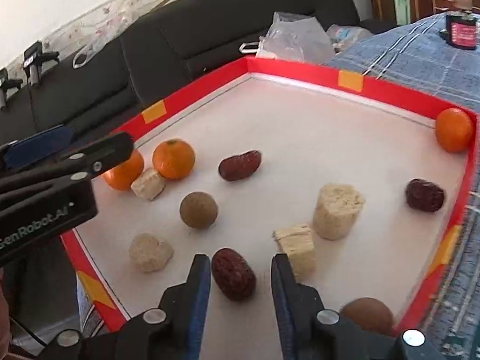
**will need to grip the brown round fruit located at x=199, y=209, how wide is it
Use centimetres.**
For the brown round fruit located at x=199, y=209, the width is 2.3 cm.

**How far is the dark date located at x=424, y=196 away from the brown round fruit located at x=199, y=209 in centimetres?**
A straight line from the dark date located at x=424, y=196 to the brown round fruit located at x=199, y=209 would be 13.3 cm long.

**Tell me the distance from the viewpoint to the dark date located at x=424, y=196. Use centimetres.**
The camera is separated from the dark date located at x=424, y=196 by 14.2 cm.

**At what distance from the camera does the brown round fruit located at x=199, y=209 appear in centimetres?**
The estimated depth of the brown round fruit located at x=199, y=209 from the camera is 16.4 cm.

